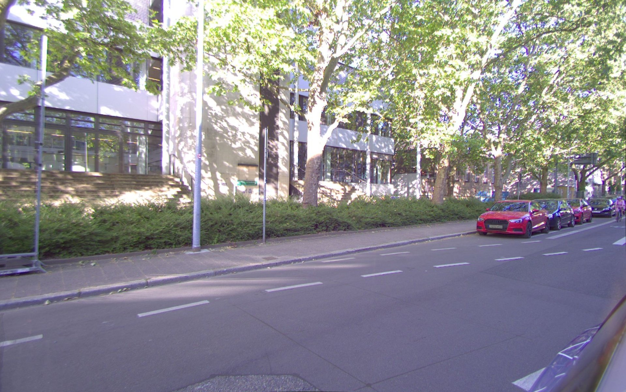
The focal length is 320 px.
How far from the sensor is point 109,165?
69.5ft

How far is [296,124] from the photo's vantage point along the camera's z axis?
21465mm

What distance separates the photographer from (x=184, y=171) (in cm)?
1654

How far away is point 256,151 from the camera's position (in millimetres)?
18433

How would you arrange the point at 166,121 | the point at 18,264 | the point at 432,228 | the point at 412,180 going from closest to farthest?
the point at 18,264 → the point at 432,228 → the point at 166,121 → the point at 412,180

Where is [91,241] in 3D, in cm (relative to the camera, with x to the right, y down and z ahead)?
(-464, 100, 690)

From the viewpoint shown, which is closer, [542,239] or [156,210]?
[156,210]

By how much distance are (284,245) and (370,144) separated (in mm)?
18937

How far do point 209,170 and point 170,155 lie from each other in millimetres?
2355

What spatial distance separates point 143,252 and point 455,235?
1094 cm

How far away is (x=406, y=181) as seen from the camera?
144 ft

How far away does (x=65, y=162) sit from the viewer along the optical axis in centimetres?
1693

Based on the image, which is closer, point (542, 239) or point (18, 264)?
point (18, 264)

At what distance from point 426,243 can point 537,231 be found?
21.6 ft

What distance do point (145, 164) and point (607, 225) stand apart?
25637 millimetres

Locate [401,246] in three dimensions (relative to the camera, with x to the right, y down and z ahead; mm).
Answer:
(2820, 1586, 9867)

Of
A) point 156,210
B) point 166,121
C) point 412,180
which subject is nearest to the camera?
point 156,210

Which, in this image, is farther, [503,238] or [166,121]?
[166,121]

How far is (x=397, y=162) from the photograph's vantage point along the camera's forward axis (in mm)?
44322

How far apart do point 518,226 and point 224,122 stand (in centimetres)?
1410

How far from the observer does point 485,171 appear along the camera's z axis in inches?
2203

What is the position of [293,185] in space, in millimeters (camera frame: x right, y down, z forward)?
(-988, -419, 21070)

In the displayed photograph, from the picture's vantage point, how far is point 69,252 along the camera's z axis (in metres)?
6.77
